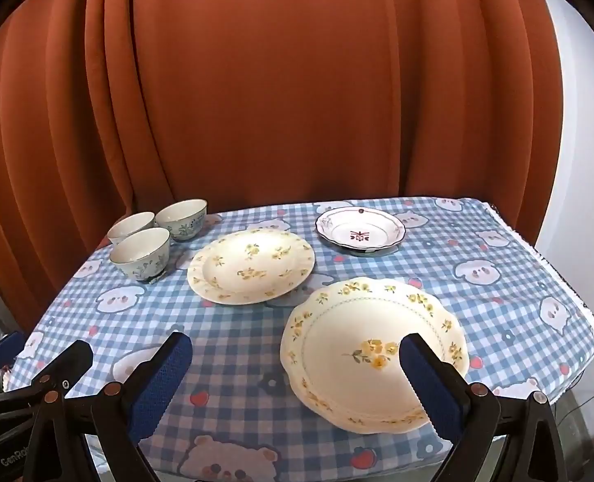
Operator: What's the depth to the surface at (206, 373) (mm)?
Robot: About 252 millimetres.
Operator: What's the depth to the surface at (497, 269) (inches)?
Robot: Around 14.8 inches.
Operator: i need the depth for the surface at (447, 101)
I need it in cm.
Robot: The camera is 49.6 centimetres from the surface at (447, 101).
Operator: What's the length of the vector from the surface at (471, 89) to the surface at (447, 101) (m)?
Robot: Close to 0.100 metres.
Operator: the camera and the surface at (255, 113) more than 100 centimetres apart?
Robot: no
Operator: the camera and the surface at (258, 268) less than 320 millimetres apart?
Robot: no
